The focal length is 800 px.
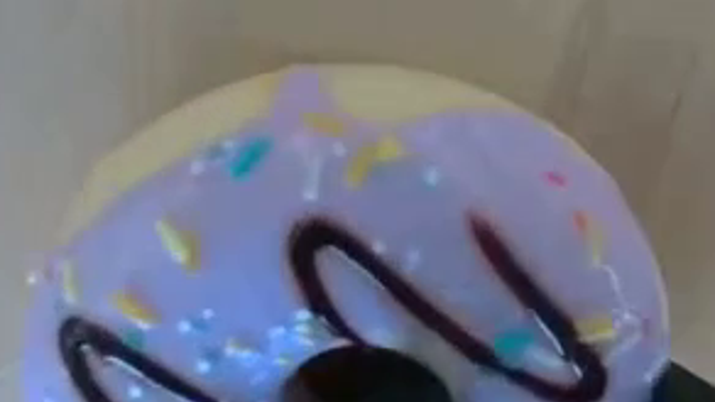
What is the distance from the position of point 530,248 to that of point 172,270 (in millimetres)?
37

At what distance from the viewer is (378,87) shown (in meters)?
0.088

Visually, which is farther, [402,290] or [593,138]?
[593,138]

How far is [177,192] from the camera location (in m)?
0.086

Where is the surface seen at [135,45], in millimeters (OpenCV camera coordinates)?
(-27, -19, 108)

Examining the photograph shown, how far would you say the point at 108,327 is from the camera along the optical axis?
0.289 ft

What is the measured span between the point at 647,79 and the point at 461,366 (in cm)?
4.8

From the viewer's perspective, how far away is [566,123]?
0.106 metres

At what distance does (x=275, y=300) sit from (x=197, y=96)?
1.44 inches

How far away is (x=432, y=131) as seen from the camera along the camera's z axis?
8.3cm

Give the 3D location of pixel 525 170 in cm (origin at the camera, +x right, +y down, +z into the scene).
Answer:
(1.8, -0.3, 8.2)

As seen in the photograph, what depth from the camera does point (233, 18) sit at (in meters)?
0.106

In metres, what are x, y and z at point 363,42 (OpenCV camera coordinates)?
(0.001, -0.020, 0.105)

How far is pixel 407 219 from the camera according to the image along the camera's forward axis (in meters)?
0.081

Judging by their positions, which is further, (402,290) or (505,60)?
(505,60)

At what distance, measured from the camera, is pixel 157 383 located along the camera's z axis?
0.089 m

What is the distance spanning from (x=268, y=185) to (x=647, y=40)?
0.054 meters

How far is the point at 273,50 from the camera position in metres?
0.107

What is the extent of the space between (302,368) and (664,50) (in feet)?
0.202

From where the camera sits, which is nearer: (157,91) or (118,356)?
(118,356)
